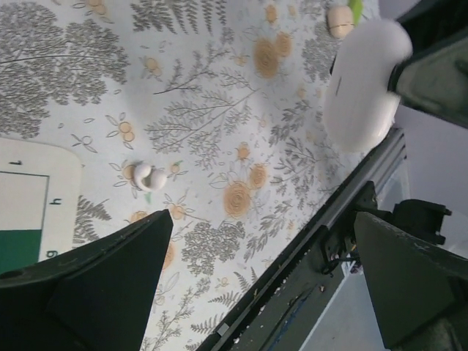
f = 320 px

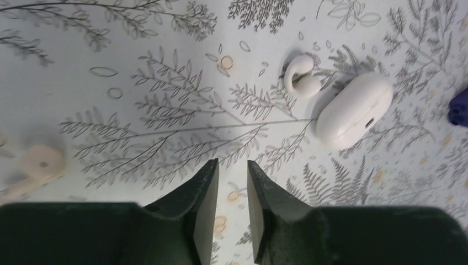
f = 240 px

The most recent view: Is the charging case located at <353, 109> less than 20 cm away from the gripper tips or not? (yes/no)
yes
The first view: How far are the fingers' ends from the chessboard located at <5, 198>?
17.4 cm
